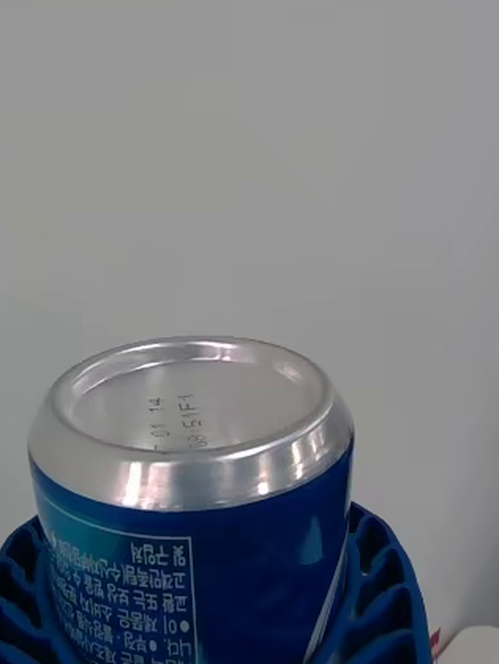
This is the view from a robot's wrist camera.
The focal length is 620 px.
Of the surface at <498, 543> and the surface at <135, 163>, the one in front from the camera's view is the surface at <135, 163>.
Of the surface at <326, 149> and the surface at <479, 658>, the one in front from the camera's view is the surface at <326, 149>.
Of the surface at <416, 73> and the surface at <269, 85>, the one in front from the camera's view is the surface at <269, 85>.
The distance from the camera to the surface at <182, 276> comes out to 279 mm.
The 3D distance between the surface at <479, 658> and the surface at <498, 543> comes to 112 mm.
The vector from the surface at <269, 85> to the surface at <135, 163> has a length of 81 mm.
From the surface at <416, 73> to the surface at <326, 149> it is 94 mm.
